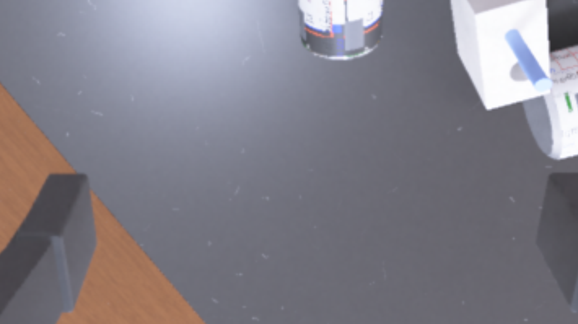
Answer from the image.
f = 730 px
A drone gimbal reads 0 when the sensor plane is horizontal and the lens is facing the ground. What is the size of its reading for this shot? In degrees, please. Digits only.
43
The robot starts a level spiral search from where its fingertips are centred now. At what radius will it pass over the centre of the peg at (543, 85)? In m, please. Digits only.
0.198
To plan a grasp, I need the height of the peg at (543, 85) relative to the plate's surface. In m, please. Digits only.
0.052
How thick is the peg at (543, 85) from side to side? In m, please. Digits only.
0.010
